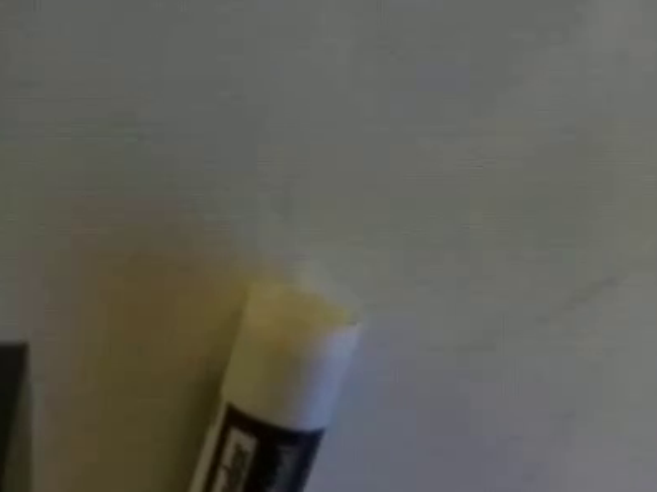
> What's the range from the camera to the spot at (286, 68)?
roughly 190 millimeters
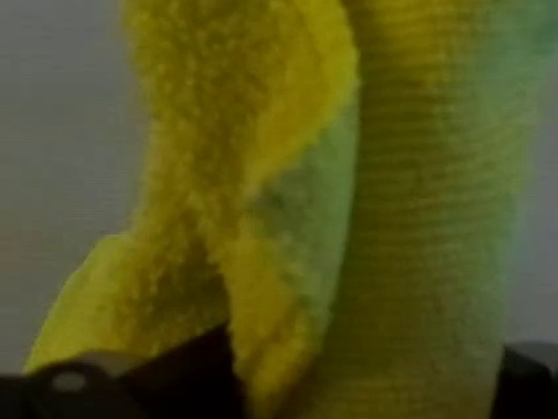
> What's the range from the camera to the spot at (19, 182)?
roughly 352 millimeters
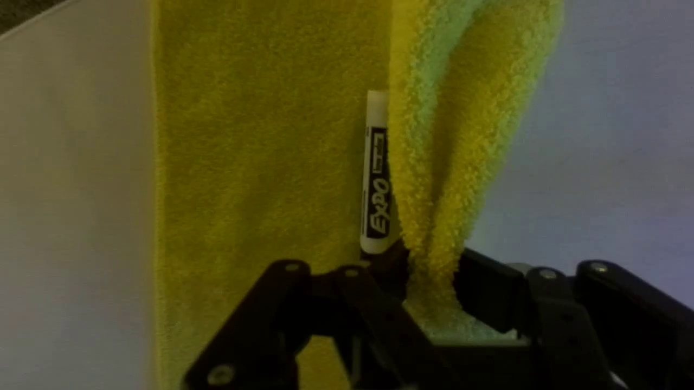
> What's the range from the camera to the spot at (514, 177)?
roughly 243 millimeters
